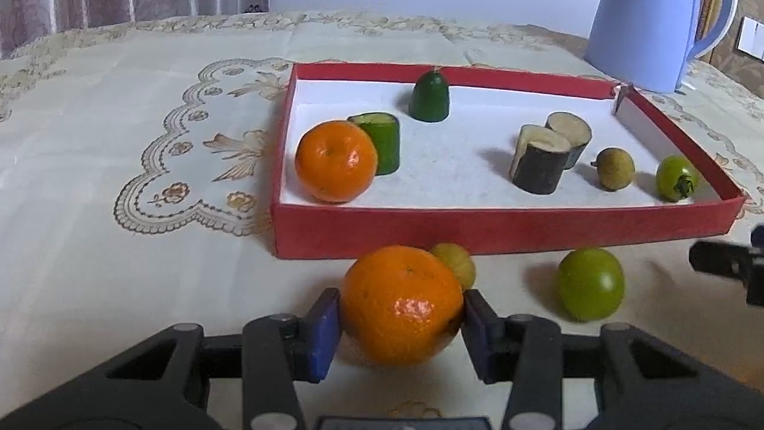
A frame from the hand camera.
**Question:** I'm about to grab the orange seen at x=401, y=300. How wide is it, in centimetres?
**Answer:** 3.7 centimetres.

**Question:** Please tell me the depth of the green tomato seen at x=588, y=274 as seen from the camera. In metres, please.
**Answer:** 0.183 metres.

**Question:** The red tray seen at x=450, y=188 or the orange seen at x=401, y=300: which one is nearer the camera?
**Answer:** The orange.

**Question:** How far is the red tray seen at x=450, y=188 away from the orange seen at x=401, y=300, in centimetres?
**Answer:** 14.8 centimetres.

